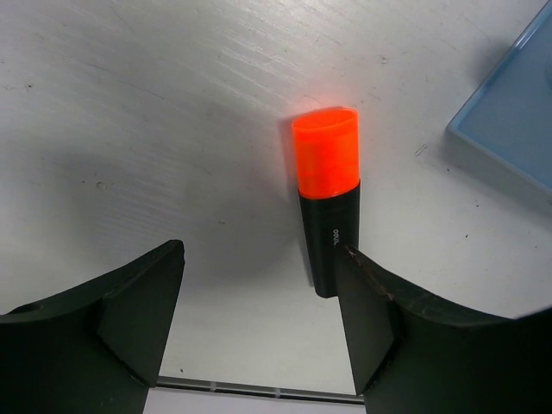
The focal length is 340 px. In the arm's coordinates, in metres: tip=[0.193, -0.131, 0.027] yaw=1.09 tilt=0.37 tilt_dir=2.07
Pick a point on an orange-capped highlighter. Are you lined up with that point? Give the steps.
Orange-capped highlighter: at (326, 133)
Where the gripper would land: (250, 224)
Offset right in the picture ≈ 0.028 m
Offset up in the picture ≈ 0.050 m
Picture right, in the arm's axes = (cos(yaw), sin(yaw)) = (cos(1.09), sin(1.09)) = (0.462, 0.887)
Picture up, in the arm's axes = (-sin(yaw), cos(yaw)) = (-0.887, 0.462)
Move = offset right * picture right + offset up * picture up = 0.028 * (0.462, 0.887) + 0.050 * (-0.887, 0.462) = (-0.031, 0.048) m
Goal = tip + move = (0.193, -0.131) + (-0.031, 0.048) = (0.162, -0.083) m
Length of the move = sqrt((-0.031)^2 + 0.048^2) = 0.057 m
Lined up (within 0.02 m)? 0.057 >= 0.02, so no
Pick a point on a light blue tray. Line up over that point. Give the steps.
Light blue tray: at (504, 118)
Where the gripper would land: (250, 224)
Offset right in the picture ≈ 0.098 m
Offset up in the picture ≈ 0.054 m
Picture right, in the arm's axes = (cos(yaw), sin(yaw)) = (cos(1.09), sin(1.09)) = (0.462, 0.887)
Picture up, in the arm's axes = (-sin(yaw), cos(yaw)) = (-0.887, 0.462)
Move = offset right * picture right + offset up * picture up = 0.098 * (0.462, 0.887) + 0.054 * (-0.887, 0.462) = (-0.003, 0.112) m
Goal = tip + move = (0.193, -0.131) + (-0.003, 0.112) = (0.190, -0.019) m
Length of the move = sqrt((-0.003)^2 + 0.112^2) = 0.112 m
Lined up before moving (within 0.02 m)? 0.112 >= 0.02, so no
